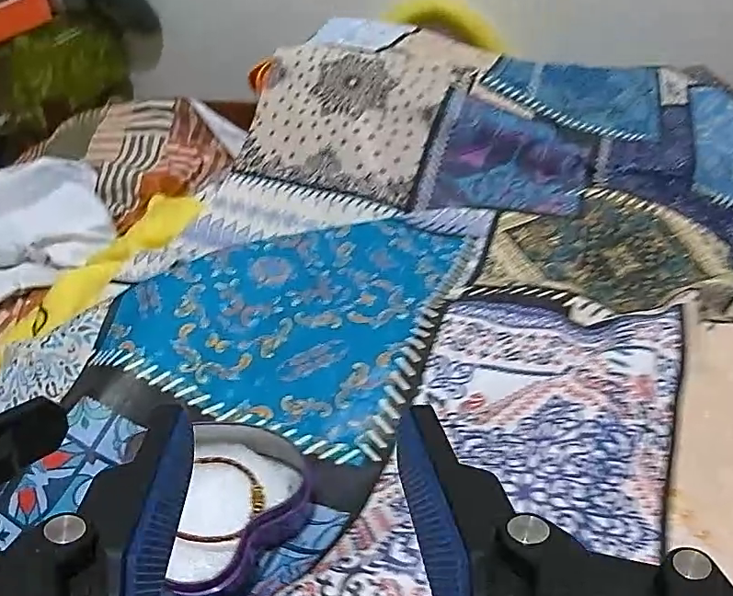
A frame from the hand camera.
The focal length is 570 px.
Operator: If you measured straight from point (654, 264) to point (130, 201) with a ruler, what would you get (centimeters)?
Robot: Roughly 83.4cm in a straight line.
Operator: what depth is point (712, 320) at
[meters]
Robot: The depth is 0.364m.
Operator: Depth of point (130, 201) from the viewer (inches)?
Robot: That's 36.7in.
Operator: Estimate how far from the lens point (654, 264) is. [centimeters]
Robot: Depth: 45.2cm.
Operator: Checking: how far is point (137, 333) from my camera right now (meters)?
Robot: Roughly 0.363m.
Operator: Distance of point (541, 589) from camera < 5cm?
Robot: No
